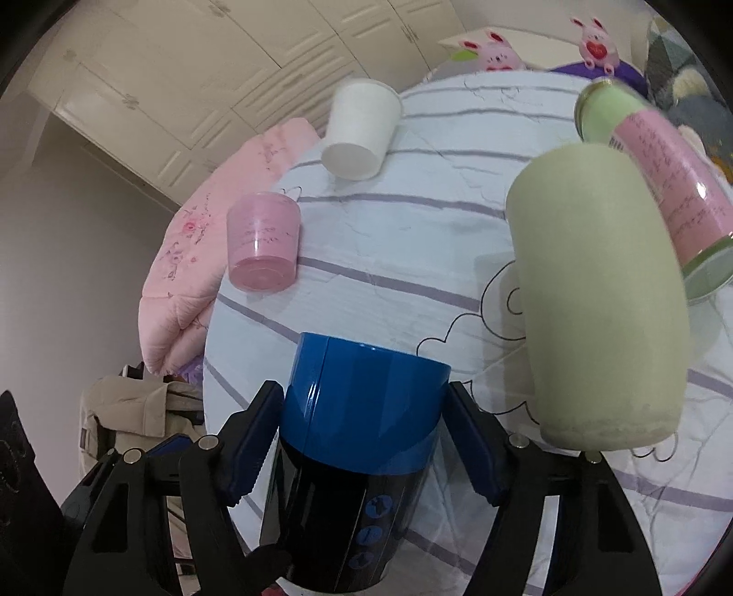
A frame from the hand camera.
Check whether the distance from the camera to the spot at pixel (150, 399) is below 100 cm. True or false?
True.

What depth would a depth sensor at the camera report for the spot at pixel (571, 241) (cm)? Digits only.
7.1

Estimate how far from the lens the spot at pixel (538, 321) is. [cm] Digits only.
8.7

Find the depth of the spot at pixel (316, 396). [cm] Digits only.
9.3

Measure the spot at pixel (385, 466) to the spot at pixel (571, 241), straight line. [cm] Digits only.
9.8

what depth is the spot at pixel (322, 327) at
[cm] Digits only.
19.5

